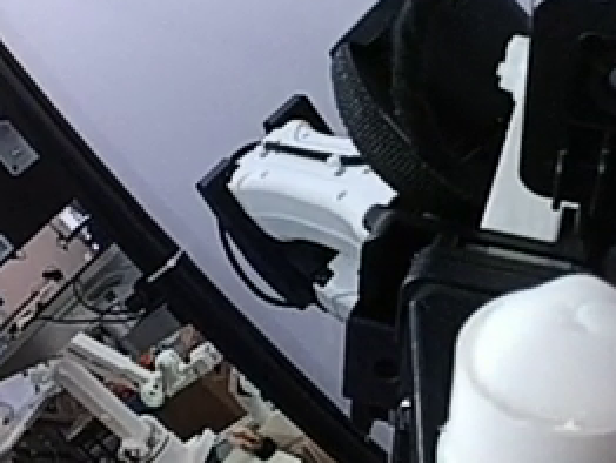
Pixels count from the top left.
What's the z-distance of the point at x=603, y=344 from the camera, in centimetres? Around 7.4 cm
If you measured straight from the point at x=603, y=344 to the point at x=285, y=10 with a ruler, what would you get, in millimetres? Around 563 mm
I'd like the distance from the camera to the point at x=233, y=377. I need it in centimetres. Around 119.7 cm
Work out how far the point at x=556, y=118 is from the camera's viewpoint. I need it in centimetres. Around 13.4 cm
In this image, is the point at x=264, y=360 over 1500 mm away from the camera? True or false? False
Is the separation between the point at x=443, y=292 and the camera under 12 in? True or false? True
